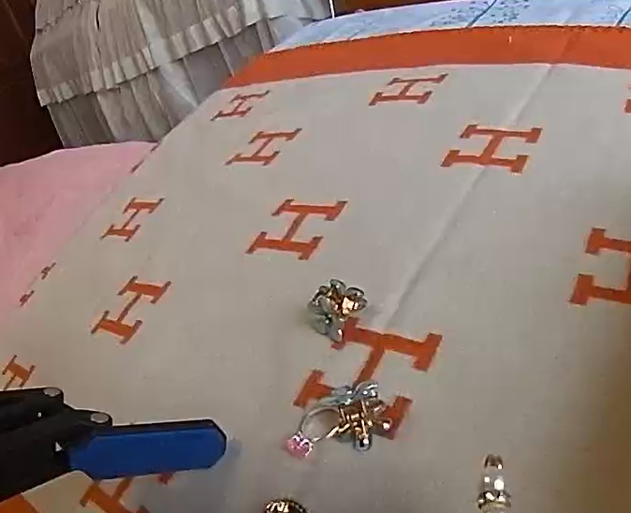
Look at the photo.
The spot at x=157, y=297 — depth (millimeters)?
The spot at x=157, y=297 sits about 317 mm away.

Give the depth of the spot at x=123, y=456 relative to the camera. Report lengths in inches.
Close to 7.3 in.

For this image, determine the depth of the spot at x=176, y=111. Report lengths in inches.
Roughly 66.5 in from the viewpoint.

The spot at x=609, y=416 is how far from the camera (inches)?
Maybe 6.0 in.

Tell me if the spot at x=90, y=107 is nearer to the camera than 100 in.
Yes.

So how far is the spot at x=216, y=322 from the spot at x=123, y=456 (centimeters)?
9.6 cm or so.

